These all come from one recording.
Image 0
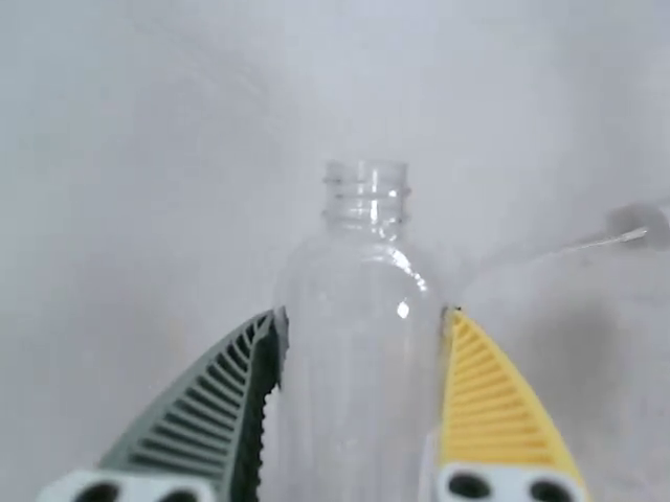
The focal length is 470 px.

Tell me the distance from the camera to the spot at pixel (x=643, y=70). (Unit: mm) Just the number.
275
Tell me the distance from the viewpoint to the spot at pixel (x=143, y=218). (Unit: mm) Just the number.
279
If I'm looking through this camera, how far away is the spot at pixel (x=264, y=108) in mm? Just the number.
286
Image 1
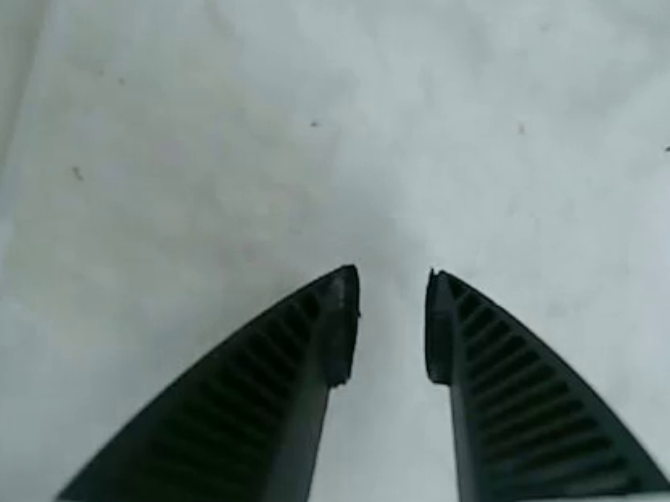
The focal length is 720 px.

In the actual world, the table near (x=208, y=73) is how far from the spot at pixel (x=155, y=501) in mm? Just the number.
79
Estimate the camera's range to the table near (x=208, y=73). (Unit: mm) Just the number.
135
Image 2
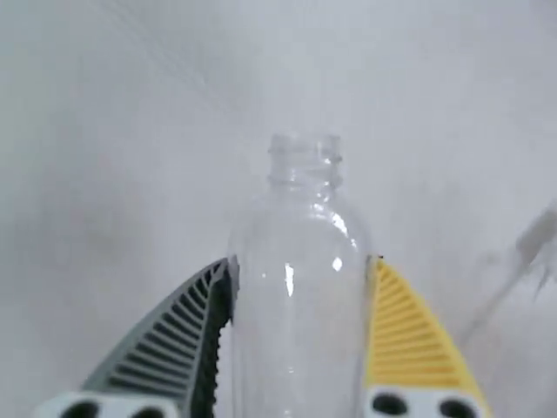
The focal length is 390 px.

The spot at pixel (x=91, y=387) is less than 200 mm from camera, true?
yep
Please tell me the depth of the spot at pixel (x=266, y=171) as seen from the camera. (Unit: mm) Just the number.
245
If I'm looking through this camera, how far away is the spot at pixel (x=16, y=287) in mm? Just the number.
237
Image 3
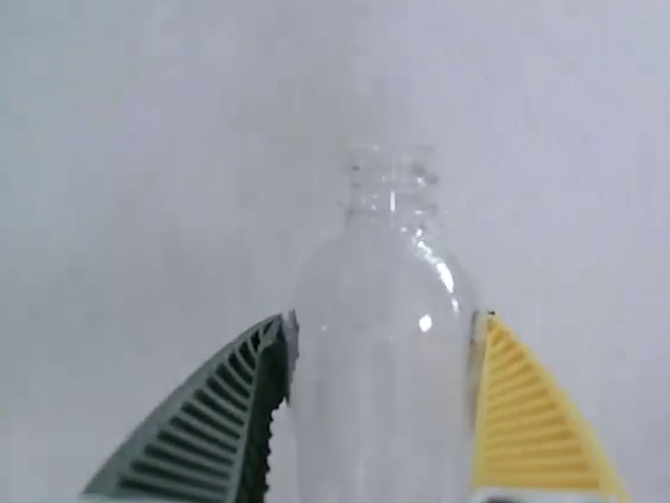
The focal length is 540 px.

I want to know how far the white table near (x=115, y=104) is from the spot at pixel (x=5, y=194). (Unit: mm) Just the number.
73
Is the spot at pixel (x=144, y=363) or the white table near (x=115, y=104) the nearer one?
spot at pixel (x=144, y=363)
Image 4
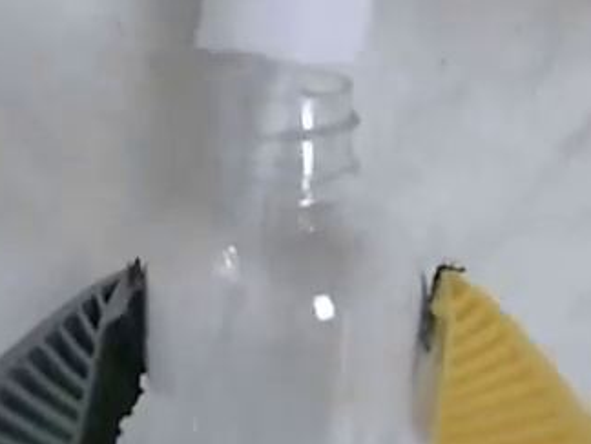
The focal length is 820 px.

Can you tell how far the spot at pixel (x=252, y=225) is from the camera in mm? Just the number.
142
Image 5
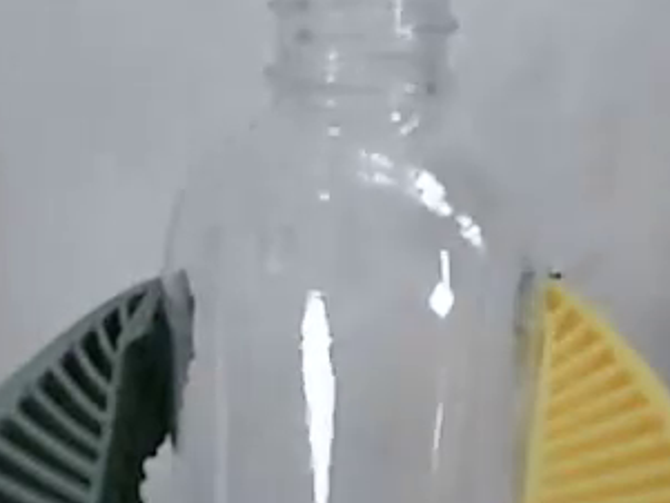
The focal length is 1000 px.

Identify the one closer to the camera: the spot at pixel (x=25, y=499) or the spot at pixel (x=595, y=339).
spot at pixel (x=25, y=499)
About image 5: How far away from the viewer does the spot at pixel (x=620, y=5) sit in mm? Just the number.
233
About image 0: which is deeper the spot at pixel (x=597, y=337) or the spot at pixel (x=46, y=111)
spot at pixel (x=46, y=111)
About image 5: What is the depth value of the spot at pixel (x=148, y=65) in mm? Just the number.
233
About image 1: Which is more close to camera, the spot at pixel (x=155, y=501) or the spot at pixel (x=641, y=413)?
spot at pixel (x=155, y=501)
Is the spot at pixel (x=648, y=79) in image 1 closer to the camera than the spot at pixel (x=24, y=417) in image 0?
yep
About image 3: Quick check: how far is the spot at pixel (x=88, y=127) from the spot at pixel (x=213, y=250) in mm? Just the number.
103
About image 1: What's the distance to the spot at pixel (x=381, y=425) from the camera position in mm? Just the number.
148
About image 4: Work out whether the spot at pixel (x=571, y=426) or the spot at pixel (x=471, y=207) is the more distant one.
spot at pixel (x=471, y=207)
